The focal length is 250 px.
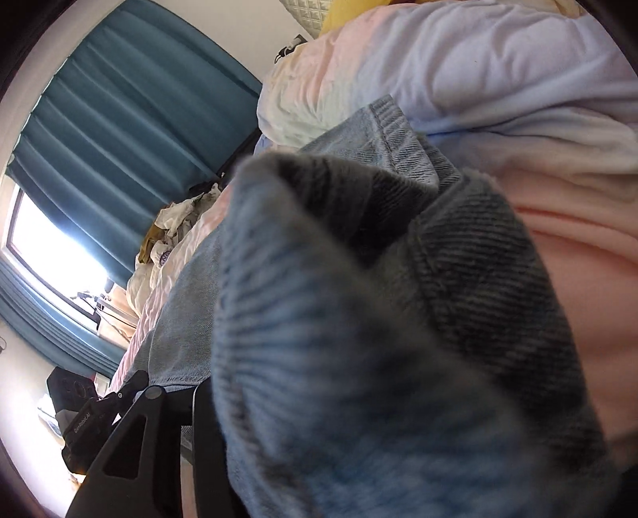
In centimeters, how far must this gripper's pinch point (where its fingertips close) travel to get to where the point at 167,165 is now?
162.7

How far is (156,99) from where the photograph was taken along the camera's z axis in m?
0.982

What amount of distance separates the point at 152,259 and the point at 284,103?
1.079m

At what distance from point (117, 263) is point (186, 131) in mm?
995

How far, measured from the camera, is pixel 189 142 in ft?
4.026

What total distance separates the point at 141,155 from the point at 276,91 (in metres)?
1.380

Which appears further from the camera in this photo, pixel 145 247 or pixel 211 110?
pixel 211 110

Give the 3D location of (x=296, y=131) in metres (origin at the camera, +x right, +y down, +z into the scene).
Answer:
(-0.038, -0.185, 0.294)

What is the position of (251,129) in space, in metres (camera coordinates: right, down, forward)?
(-0.490, -0.932, 1.408)

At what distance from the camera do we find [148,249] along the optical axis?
1041mm

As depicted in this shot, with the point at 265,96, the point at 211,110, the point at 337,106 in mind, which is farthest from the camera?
the point at 211,110

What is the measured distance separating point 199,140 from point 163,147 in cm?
24.2

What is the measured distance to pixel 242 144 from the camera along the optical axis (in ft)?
4.617

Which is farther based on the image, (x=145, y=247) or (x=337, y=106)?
(x=145, y=247)

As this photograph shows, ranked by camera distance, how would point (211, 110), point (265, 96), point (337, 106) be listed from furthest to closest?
1. point (211, 110)
2. point (265, 96)
3. point (337, 106)

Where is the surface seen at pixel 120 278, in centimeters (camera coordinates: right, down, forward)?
(-141.8, 7.4, 126.3)

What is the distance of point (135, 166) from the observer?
1103mm

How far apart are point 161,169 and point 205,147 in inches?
12.66

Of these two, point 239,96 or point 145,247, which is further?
point 239,96

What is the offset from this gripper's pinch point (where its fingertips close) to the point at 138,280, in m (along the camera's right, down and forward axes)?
(-1.090, 0.037, 1.005)

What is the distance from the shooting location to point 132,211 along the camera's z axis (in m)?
1.196

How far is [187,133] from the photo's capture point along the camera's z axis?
1.196 metres

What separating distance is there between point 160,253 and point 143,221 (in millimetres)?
503

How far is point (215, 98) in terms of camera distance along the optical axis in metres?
1.183

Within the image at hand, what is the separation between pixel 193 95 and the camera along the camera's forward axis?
1101mm
